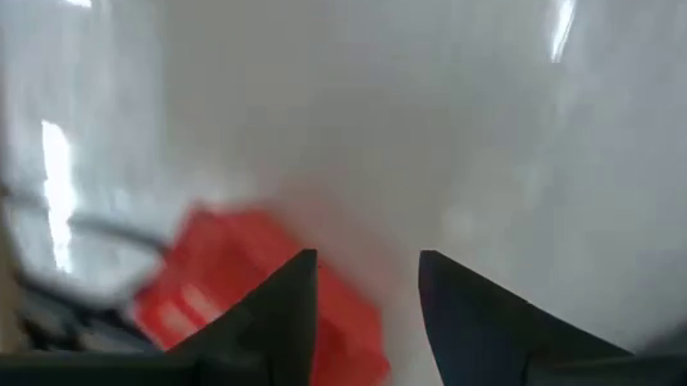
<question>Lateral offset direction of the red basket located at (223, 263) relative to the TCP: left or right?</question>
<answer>Left.</answer>
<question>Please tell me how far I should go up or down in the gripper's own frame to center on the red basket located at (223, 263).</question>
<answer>99mm down.</answer>
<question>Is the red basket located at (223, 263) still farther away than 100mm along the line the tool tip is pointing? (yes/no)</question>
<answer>Yes.</answer>
